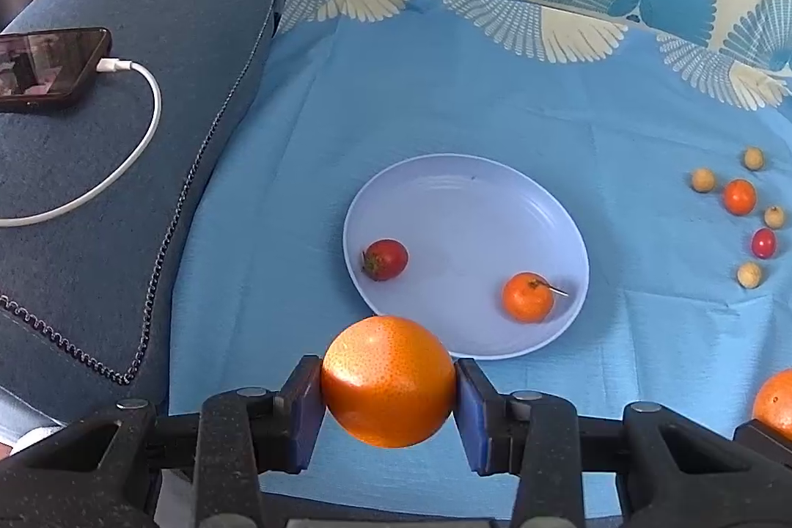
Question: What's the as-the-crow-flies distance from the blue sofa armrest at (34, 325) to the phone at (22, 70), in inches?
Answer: 6.4

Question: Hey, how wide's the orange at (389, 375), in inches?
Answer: 1.3

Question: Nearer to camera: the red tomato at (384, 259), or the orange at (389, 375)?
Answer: orange

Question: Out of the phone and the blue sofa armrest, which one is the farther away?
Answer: phone

